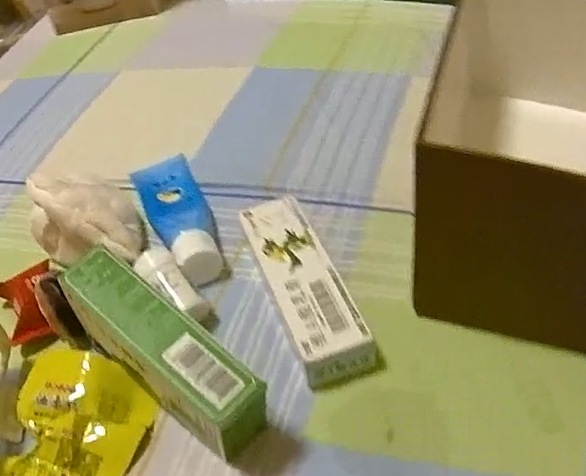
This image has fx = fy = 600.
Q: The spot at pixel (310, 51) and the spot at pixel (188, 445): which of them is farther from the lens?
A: spot at pixel (310, 51)
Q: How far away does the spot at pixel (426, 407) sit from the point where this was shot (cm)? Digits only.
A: 29.8
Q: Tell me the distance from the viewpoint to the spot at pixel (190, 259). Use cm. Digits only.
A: 36.3
